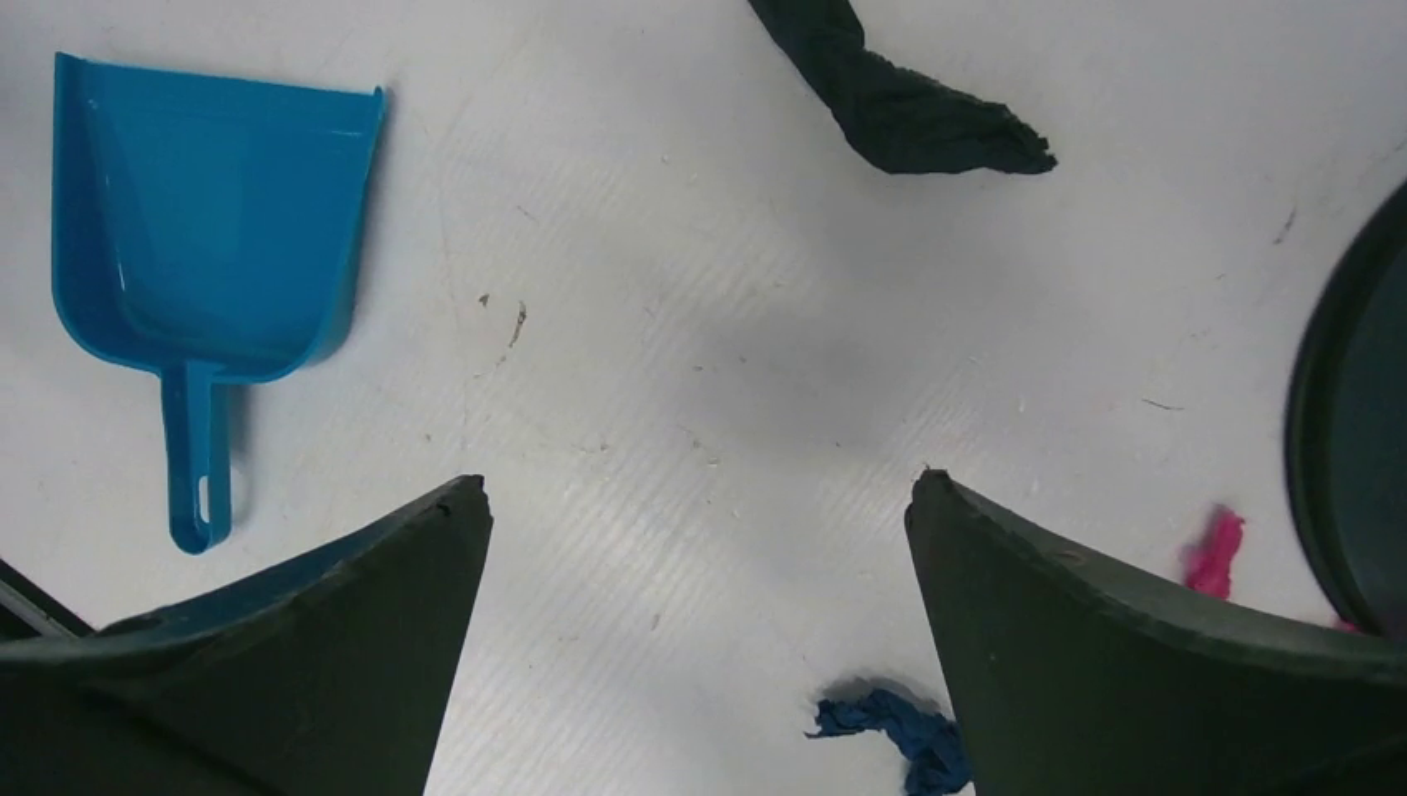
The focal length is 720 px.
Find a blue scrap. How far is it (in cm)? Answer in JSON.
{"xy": [921, 730], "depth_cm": 26.1}
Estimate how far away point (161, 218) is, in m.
0.28
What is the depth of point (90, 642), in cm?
6.4
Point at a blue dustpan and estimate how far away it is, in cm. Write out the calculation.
Pixel: (213, 166)
Edges: (171, 527), (221, 78)
Size in pixels = sqrt((221 - 171)^2 + (527 - 78)^2) = 452 px
True size ≈ 17.6 cm
Distance = focal length * true size / size in pixels = 720 * 17.6 / 452 = 28.0 cm
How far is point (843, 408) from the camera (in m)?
0.26
